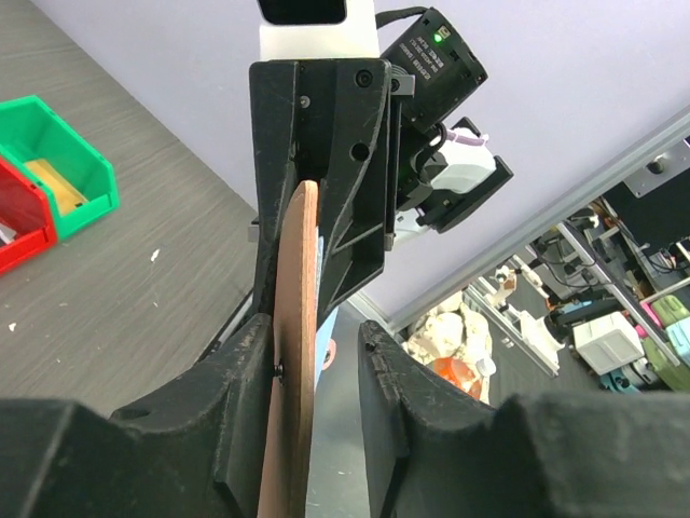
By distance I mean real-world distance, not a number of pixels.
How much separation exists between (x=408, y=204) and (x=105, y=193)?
494mm

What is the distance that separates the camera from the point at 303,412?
114 mm

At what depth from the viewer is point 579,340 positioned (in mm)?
4232

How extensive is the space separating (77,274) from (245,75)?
47.7 centimetres

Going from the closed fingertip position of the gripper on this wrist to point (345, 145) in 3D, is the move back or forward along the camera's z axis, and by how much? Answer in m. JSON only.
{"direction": "forward", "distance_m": 0.052}

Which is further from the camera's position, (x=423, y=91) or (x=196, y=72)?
(x=196, y=72)

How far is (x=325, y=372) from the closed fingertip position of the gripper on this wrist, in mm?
694

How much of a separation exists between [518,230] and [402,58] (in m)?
0.666

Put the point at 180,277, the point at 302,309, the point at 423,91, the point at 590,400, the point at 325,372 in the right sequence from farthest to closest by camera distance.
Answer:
the point at 325,372 → the point at 180,277 → the point at 423,91 → the point at 302,309 → the point at 590,400

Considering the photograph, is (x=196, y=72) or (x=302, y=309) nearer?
(x=302, y=309)

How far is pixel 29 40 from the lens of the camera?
0.792 m

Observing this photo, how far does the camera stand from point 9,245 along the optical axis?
0.512m

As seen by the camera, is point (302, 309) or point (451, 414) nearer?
point (451, 414)

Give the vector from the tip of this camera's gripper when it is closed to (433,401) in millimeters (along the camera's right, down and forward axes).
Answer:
(25, 5, -72)

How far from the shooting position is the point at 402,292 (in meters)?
1.004

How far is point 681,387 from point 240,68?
4.671 meters

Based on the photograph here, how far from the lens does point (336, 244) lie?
0.663 feet

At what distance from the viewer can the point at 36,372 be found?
498mm

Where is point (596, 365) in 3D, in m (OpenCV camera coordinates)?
(2.224, 0.941, 4.212)

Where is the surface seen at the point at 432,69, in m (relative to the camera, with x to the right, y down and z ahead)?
(0.051, -0.111, 0.276)

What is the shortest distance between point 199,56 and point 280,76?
76.1 cm

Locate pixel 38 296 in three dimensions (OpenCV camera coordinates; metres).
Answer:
(-0.376, 0.046, 0.548)

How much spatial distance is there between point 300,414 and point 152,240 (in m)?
0.681

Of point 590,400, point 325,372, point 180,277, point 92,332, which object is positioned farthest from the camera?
point 325,372

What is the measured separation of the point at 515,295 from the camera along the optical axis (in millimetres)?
1553

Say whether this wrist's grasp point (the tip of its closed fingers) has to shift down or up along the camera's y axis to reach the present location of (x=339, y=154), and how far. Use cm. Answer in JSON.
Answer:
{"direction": "up", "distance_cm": 6.3}

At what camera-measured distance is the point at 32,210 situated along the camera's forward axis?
21.58 inches
